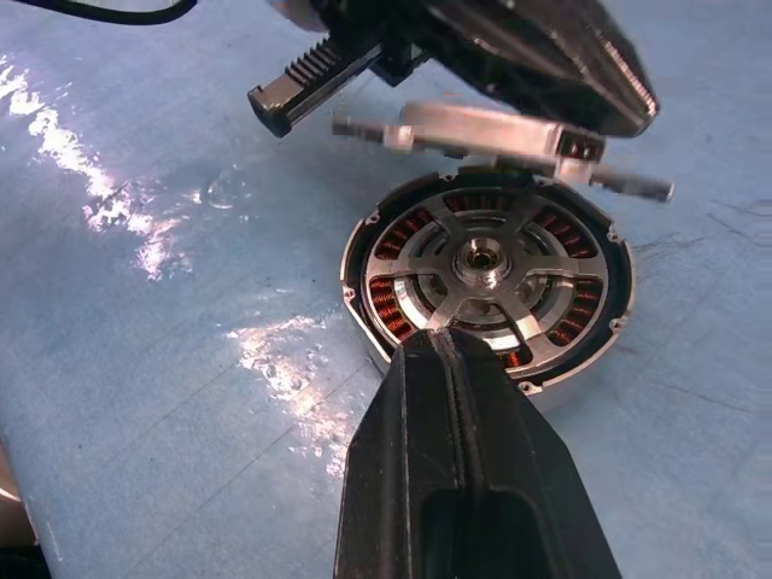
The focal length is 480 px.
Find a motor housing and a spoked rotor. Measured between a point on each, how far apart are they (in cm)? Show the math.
Motor housing: at (363, 303), depth ≈ 16.2 cm
Spoked rotor: at (489, 269), depth ≈ 16.3 cm
Difference in the image plane ≈ 4.4 cm
Depth difference = 16.3 - 16.2 = 0.1 cm
Distance = √(difference in the image plane² + depth difference²) = √(4.4² + 0.1²) = 4.4 cm
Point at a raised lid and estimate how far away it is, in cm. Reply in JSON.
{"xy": [483, 132], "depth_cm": 12.0}
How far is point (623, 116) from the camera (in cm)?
10.1
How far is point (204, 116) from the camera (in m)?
0.28
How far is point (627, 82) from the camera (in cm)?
10.1
